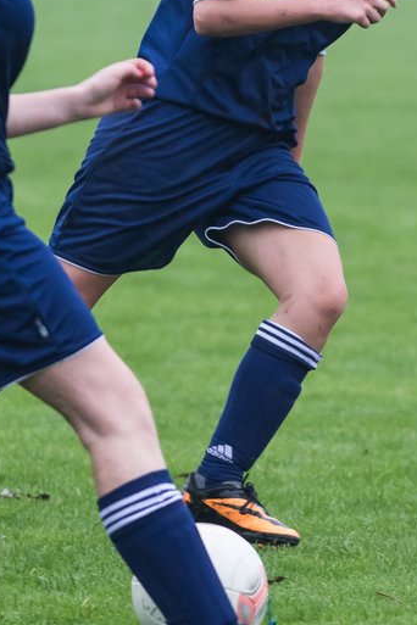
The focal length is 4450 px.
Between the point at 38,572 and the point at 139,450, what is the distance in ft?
6.58

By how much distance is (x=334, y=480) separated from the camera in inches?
490

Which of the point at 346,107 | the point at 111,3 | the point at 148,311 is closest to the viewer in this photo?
the point at 148,311

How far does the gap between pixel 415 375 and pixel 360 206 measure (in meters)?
7.81

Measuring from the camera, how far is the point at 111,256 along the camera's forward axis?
11.5m

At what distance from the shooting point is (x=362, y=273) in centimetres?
1973

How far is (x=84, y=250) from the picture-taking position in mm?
11560

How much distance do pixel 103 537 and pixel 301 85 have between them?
149 centimetres

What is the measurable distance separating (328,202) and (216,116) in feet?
39.8

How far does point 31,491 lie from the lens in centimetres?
1214

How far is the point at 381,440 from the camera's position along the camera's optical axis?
44.3 ft

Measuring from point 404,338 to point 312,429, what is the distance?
3.08 m

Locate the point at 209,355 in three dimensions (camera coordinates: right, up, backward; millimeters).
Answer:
(2, -156, -16341)

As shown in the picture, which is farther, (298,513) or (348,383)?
(348,383)

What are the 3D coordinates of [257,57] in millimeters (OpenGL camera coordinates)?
(126, 652, -11384)

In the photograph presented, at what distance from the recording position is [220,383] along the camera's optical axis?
50.2 feet

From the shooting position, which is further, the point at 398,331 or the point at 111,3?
the point at 111,3

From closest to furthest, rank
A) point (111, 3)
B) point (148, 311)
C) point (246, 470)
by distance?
point (246, 470), point (148, 311), point (111, 3)

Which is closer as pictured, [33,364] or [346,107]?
[33,364]

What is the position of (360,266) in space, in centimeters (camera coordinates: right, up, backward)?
(68, 21, -2007)

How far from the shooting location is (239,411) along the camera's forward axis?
11.3 metres

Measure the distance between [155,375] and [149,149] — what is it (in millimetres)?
4156

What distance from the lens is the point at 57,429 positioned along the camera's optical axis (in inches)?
550
